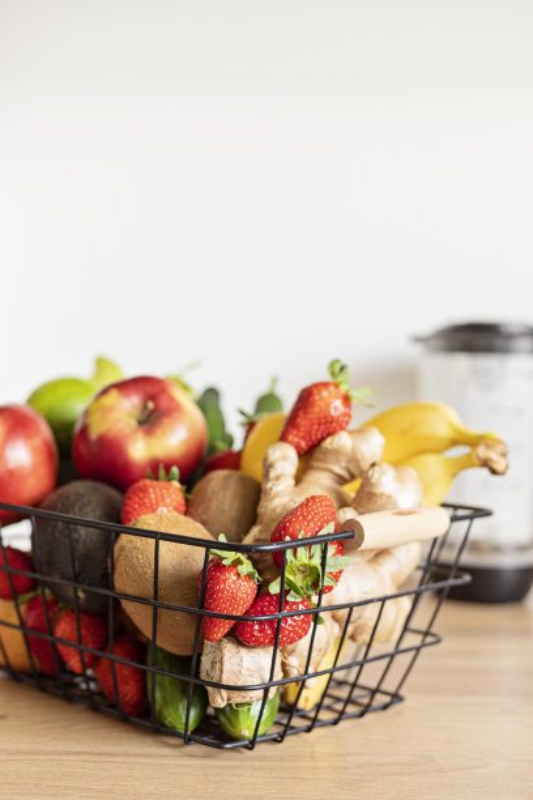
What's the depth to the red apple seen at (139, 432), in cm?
80.7 centimetres.
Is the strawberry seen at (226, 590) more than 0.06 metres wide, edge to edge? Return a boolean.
False
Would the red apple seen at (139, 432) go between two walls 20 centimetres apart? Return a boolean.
True
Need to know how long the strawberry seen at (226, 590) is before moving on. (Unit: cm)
4.2 centimetres.
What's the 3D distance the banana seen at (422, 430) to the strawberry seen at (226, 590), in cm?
17.9 centimetres.
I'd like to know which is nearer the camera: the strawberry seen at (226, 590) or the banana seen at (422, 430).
The strawberry.
